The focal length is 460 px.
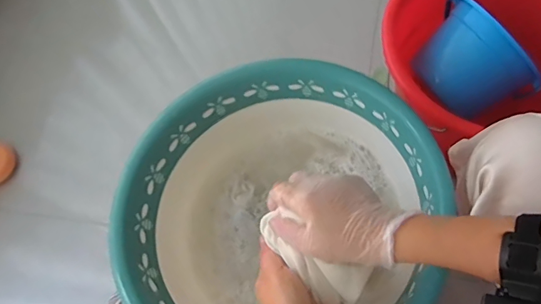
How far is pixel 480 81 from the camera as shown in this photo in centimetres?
70.0

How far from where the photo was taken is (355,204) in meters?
0.42

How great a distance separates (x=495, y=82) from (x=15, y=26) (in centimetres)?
116.9

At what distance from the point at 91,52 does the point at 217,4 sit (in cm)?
89.6

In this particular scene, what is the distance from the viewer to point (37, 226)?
116.7 centimetres

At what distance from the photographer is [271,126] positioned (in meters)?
0.67

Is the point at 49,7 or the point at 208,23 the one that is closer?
the point at 49,7

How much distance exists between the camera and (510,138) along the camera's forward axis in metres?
0.41

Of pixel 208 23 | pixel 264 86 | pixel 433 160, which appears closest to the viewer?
pixel 433 160

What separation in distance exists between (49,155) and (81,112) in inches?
6.96

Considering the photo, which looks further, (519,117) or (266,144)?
(266,144)

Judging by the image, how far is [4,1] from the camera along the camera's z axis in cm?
124.7

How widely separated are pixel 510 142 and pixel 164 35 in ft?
5.38

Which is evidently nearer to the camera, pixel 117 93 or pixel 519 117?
pixel 519 117

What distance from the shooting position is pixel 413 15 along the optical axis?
74.0 centimetres

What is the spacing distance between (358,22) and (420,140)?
6.496 feet

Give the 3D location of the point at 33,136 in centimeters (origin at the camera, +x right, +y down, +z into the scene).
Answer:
(-60.8, -4.2, 134.3)

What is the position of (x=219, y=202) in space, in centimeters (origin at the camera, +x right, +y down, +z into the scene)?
(-6.4, 6.8, 63.5)

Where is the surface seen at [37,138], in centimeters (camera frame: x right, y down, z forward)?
(-60.3, -3.5, 135.6)

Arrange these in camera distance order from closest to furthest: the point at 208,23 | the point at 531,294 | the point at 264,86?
the point at 531,294 < the point at 264,86 < the point at 208,23

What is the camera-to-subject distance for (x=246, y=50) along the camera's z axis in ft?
8.14

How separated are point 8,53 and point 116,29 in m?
0.40

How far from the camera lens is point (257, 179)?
2.127ft
